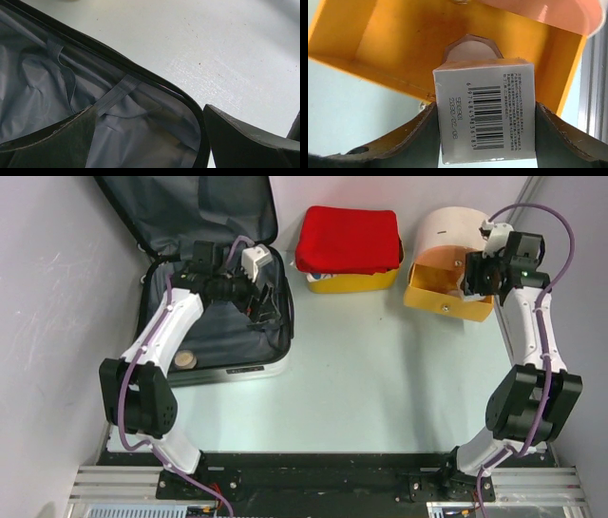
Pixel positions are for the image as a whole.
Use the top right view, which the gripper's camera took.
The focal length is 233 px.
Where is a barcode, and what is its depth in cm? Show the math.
Pixel: (487, 108)
Edge pixels: (484, 87), (489, 148)
Size in the image = sqrt((489 - 484)**2 + (148 - 87)**2) = 61 px
Actual size ~ 3.5 cm
Depth = focal length * actual size / size in the image = 233 * 3.5 / 61 = 13.4 cm
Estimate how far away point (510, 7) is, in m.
0.177
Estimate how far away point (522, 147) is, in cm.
12.9
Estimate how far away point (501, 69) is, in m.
0.123
